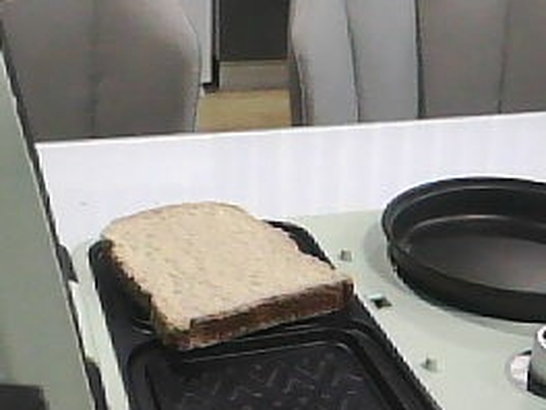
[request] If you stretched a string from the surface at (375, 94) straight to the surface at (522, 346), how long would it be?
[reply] ~0.965 meters
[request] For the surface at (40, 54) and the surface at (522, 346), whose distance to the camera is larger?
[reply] the surface at (40, 54)
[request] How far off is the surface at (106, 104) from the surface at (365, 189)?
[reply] ~0.568 meters
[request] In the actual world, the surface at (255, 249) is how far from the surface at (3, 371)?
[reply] ~0.231 meters
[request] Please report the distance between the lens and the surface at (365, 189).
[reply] ~0.858 meters
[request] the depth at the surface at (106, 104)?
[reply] ~1.331 meters
